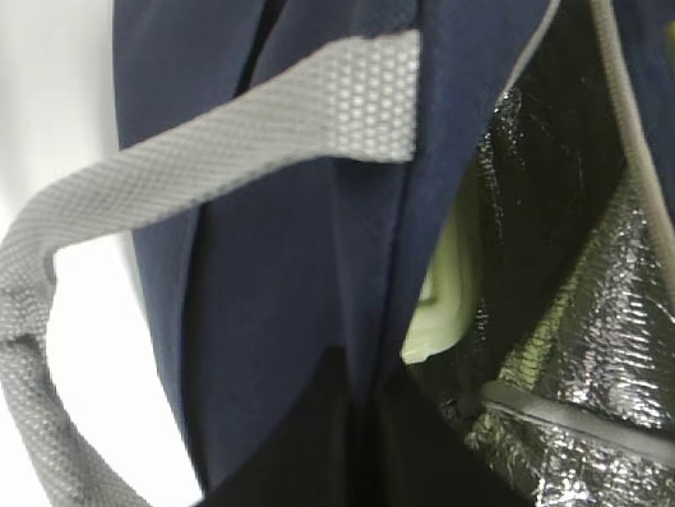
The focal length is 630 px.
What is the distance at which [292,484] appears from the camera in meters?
0.073

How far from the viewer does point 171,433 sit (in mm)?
309

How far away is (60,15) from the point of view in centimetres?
28.1

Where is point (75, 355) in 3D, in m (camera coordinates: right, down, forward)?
(-0.121, 0.047, 0.296)

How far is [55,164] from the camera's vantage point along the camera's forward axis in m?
0.286

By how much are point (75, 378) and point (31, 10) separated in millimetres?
165

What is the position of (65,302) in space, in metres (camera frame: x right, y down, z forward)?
(-0.124, 0.022, 0.292)

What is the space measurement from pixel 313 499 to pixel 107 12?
27.2 cm

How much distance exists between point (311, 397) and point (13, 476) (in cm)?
25.7

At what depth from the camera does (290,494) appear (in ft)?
0.230

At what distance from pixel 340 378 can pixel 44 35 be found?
0.248 meters

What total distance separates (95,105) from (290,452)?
9.81 inches

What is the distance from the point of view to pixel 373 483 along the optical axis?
9.8 cm

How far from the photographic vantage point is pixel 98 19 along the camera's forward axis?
0.284m

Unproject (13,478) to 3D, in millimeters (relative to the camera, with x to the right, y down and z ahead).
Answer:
(-148, 103, 294)

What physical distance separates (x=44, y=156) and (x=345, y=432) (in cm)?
24.6

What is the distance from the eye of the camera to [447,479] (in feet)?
0.246

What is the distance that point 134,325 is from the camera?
0.300 m
